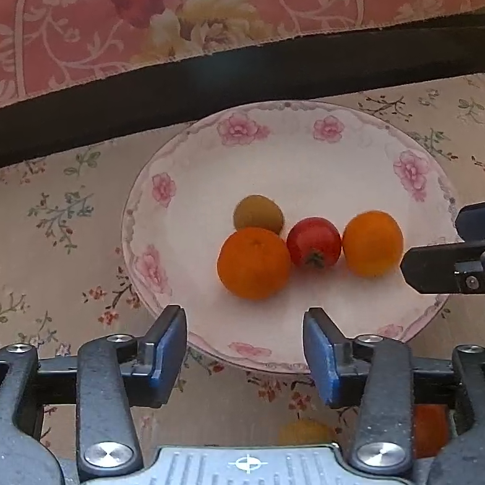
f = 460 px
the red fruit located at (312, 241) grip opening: 2.8 cm
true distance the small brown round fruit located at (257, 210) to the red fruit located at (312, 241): 3.4 cm
